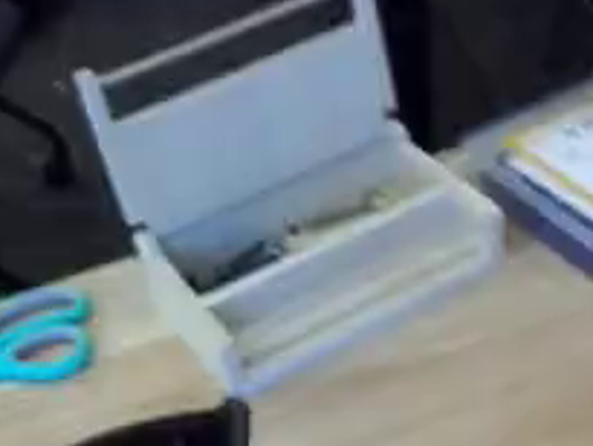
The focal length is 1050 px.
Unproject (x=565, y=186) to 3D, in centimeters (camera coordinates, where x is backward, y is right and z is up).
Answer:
(-61.6, 15.4, 2.0)

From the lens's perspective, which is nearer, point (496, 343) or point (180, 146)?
point (496, 343)

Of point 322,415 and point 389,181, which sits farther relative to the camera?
point 389,181

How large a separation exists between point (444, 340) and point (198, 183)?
0.569 ft

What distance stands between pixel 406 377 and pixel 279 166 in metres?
0.164

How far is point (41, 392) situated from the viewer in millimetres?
597

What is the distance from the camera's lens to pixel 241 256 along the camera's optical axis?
25.80 inches

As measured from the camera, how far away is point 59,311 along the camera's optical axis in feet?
2.096

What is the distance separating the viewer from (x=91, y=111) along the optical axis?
0.586 m

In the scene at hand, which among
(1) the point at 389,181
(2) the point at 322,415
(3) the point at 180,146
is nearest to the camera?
(2) the point at 322,415

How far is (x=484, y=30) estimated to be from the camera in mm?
2422

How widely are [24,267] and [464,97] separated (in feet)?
3.123

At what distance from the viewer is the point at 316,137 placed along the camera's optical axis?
2.154ft

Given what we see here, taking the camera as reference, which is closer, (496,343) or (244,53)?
(496,343)

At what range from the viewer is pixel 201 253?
0.649 m

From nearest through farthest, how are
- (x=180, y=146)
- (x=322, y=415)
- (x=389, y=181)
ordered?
(x=322, y=415) < (x=180, y=146) < (x=389, y=181)

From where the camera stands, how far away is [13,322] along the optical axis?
2.097 ft

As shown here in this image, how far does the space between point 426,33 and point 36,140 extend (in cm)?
102.0

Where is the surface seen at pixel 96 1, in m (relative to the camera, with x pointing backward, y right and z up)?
(-2.852, -0.533, 0.583)

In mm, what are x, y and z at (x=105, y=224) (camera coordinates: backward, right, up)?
(-2028, -369, -3)

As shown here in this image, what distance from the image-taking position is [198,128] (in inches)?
24.41

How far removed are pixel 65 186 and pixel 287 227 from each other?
1.556 meters
